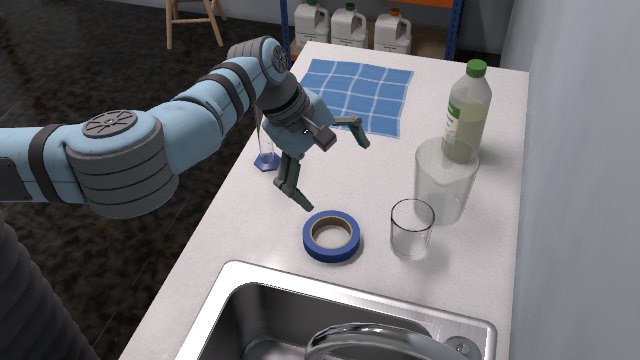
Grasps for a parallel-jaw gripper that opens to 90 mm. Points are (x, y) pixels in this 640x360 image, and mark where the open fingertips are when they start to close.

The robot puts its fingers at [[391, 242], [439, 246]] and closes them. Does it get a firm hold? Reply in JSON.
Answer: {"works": false, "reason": "slips"}

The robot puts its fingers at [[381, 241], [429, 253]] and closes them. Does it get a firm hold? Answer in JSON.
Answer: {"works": false, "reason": "slips"}

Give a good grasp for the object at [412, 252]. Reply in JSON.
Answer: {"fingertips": [[384, 231], [432, 243]]}

